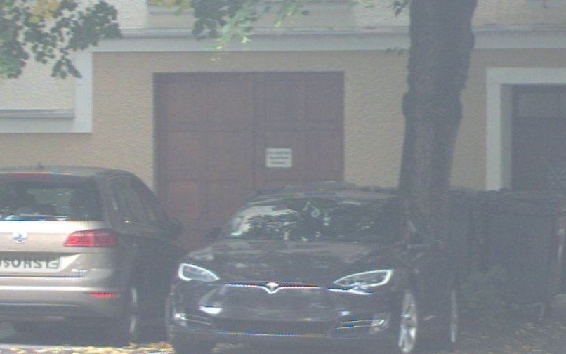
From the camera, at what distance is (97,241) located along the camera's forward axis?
2054cm

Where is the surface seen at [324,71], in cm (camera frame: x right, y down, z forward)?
(52, -131, 2997)

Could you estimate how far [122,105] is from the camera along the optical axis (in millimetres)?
30436

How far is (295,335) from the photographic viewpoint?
61.4 ft

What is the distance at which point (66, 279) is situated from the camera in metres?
20.4

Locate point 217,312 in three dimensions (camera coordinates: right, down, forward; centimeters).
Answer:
(-51, 104, 1875)

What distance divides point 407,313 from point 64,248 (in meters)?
3.26

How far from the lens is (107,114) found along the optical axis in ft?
100

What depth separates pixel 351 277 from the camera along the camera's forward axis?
18.7 m

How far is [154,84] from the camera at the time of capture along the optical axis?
99.5 ft

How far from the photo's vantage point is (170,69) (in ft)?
99.3

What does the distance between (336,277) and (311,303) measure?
29 cm

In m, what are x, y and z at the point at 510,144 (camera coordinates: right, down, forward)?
(2.78, -0.40, 29.28)

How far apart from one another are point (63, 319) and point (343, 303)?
121 inches

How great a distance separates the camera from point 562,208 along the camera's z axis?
24718 millimetres
